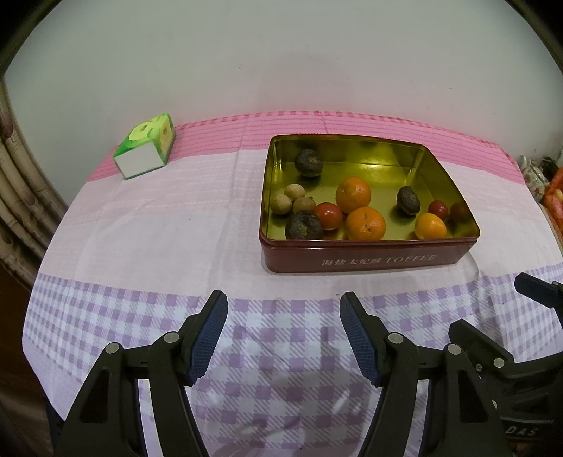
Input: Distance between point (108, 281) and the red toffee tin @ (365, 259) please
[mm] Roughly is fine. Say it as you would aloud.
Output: Two hundred ninety-nine millimetres.
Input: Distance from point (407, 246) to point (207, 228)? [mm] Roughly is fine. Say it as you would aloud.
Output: Two hundred fourteen millimetres.
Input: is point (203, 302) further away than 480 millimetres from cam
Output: Nope.
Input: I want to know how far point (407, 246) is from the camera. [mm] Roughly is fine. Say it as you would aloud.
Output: One hundred sixty-seven millimetres.
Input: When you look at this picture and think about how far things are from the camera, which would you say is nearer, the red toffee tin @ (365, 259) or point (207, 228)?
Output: The red toffee tin @ (365, 259).
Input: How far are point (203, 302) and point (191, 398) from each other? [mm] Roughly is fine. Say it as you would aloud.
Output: Ninety-five millimetres.
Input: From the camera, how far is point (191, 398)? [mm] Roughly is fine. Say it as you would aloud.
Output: One hundred thirty-eight millimetres.
